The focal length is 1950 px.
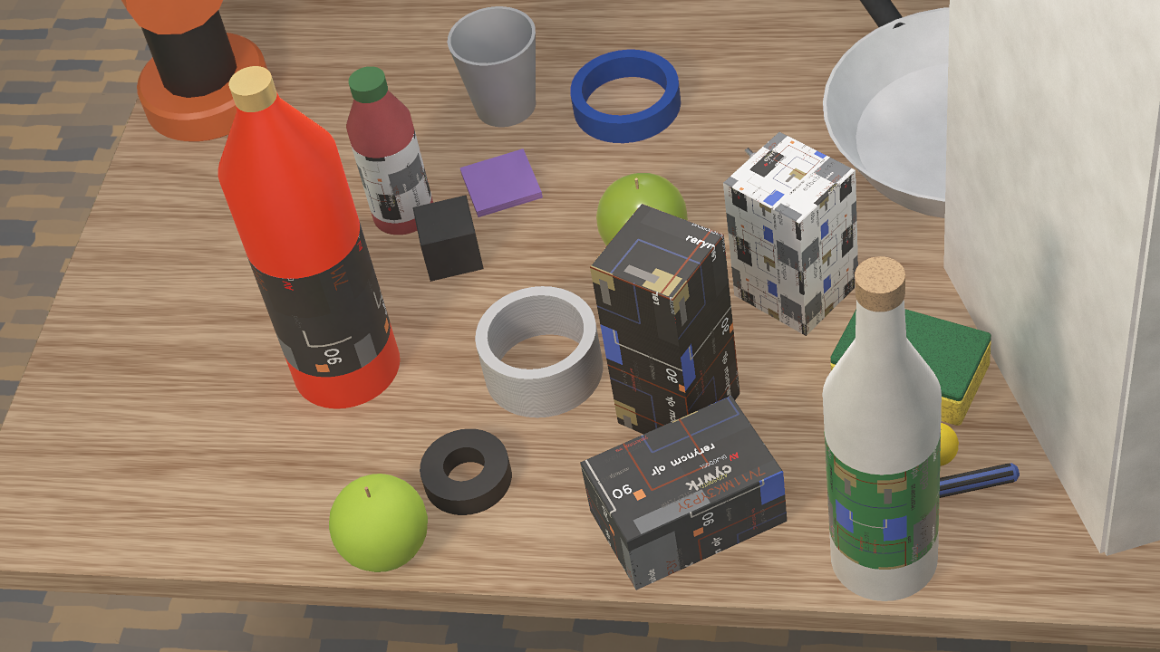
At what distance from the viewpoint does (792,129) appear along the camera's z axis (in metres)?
1.70

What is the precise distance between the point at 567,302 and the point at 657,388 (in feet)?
0.44

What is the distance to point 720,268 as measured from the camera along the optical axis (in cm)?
139.0

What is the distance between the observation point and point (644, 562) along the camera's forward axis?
54.45 inches

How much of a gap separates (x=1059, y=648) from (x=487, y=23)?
1.12m

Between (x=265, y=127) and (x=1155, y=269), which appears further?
(x=265, y=127)

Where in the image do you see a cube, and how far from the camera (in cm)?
[448, 238], 159.6 cm

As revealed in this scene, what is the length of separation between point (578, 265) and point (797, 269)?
215mm

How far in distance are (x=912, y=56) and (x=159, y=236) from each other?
2.230 feet

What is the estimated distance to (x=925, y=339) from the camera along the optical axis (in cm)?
147.5

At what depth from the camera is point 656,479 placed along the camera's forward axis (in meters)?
1.39

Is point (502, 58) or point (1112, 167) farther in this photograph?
point (502, 58)

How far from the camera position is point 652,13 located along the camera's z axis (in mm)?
1820

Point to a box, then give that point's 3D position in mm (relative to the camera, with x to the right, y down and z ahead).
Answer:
(665, 319), at (60, -5, 1362)

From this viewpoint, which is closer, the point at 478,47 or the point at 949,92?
the point at 949,92

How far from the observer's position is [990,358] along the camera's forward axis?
1490 millimetres

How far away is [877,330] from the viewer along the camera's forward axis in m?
1.19

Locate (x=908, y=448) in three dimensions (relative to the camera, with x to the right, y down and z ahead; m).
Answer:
(0.210, 0.078, 1.242)

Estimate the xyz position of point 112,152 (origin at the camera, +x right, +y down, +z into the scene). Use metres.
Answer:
(-0.757, -0.281, 3.153)
